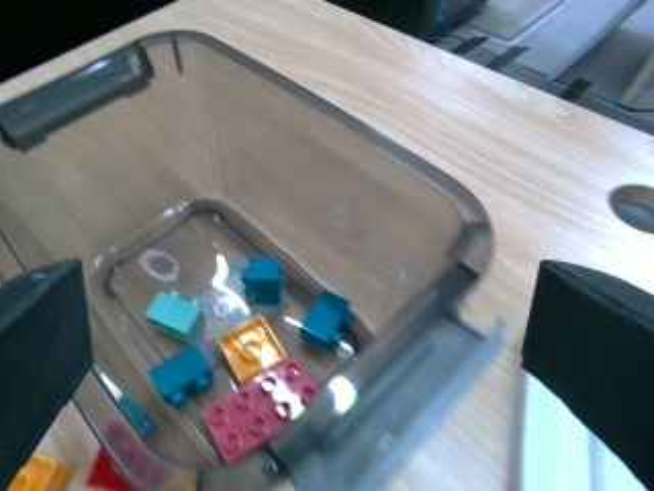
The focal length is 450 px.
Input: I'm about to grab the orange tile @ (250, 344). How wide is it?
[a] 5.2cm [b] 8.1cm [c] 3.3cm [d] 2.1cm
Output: c
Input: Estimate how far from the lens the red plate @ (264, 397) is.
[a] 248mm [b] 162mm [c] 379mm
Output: a
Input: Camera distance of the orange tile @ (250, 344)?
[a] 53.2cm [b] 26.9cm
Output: b
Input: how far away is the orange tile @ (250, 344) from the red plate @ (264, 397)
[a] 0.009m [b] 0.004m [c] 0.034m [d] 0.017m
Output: c
